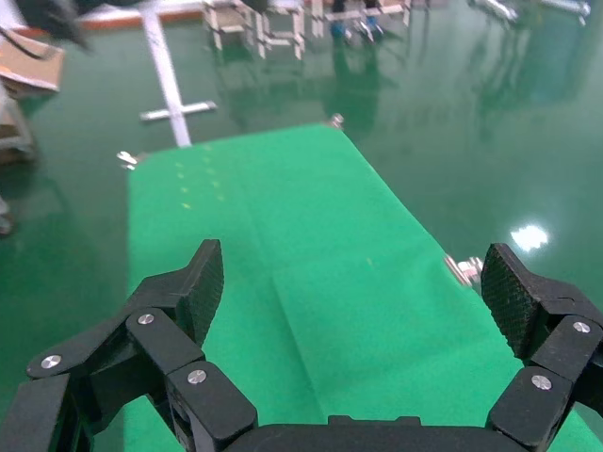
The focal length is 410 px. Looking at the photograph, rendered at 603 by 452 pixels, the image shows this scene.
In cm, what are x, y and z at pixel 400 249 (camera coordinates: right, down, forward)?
(18.1, 4.2, 73.6)

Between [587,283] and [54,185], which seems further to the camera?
[54,185]

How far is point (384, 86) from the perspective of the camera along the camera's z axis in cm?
260.7

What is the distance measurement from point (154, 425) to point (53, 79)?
2.98 m

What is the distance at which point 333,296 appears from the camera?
0.68 metres

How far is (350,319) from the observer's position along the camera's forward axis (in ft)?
2.09

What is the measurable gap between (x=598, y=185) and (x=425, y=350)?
5.168ft

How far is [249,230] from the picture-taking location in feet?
2.72

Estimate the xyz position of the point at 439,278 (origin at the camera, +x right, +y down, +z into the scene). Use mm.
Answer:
(233, 88, 675)

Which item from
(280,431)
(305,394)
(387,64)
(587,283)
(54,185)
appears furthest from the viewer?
(387,64)

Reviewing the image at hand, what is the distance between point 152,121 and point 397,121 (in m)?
1.37

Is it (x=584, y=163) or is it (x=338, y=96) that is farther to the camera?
(x=338, y=96)

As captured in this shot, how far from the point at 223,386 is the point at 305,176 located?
34.38 inches

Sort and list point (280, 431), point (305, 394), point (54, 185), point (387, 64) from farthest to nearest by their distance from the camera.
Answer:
point (387, 64)
point (54, 185)
point (305, 394)
point (280, 431)

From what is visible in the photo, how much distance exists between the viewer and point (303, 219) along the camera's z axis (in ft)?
2.73

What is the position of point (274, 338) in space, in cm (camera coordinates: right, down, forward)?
(-4.0, 17.3, 63.3)

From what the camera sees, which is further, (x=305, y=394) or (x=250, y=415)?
(x=305, y=394)

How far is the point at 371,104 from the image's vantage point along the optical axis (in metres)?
2.44

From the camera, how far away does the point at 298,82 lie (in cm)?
278.5

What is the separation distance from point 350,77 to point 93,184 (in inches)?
67.23

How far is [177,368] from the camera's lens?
0.284ft

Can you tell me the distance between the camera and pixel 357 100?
2.51m

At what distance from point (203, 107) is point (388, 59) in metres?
1.34
